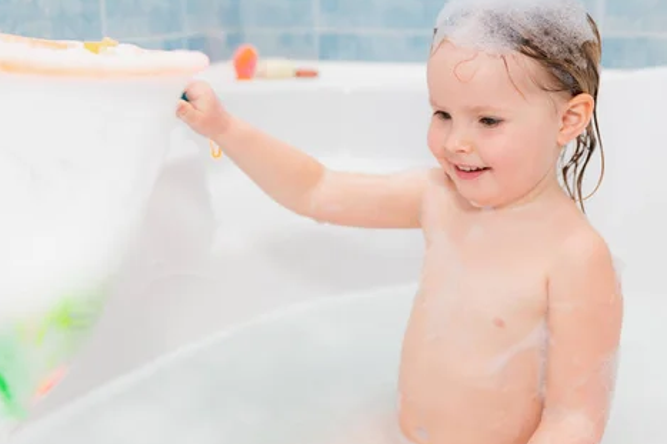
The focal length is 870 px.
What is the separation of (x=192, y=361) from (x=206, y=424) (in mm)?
147

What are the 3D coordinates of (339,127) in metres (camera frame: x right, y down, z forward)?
(0.01, -0.18, 1.62)

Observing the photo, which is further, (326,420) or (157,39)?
(157,39)

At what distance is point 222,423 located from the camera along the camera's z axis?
110cm

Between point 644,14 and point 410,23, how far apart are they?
518mm

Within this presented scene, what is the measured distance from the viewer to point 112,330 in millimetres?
1131

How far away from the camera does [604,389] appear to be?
0.86m

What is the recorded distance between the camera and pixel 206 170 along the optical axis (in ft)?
4.50

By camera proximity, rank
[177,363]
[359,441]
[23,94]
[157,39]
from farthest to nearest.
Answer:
[157,39] > [177,363] > [359,441] > [23,94]

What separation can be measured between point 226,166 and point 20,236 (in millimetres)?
785

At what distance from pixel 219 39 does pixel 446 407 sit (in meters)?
1.34

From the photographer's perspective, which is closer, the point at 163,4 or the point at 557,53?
the point at 557,53

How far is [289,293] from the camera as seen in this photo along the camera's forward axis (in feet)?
4.60

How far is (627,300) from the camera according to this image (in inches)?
59.2

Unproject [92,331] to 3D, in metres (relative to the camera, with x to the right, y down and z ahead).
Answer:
(-0.21, 0.10, 0.75)

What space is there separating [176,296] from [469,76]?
0.62m

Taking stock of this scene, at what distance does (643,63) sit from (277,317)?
108 centimetres

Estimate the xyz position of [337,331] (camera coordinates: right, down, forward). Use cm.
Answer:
(1, 17, 134)

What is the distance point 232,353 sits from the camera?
126 cm

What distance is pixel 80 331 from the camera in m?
0.73

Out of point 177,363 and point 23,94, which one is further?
point 177,363

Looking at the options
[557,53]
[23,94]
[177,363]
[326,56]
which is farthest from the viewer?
[326,56]

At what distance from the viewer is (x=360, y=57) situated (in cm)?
212
